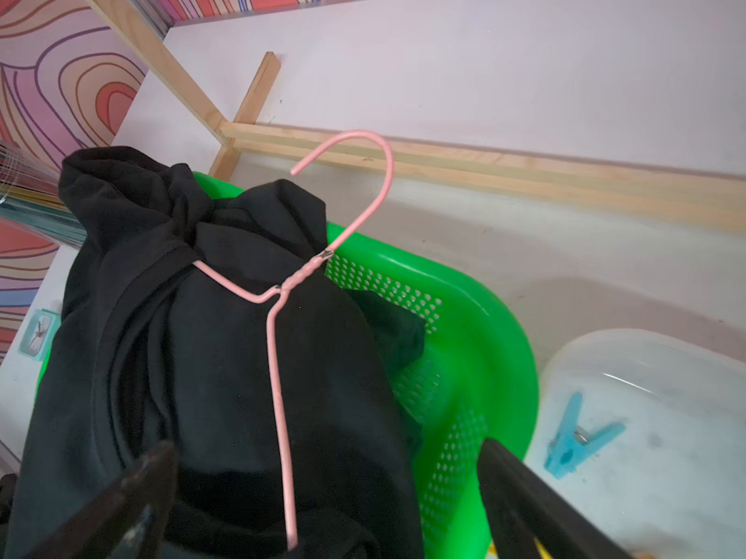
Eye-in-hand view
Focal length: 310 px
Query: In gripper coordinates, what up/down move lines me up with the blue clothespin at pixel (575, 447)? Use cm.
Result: Down by 11.2 cm.
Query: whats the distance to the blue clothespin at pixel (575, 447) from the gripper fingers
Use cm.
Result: 22.6 cm.
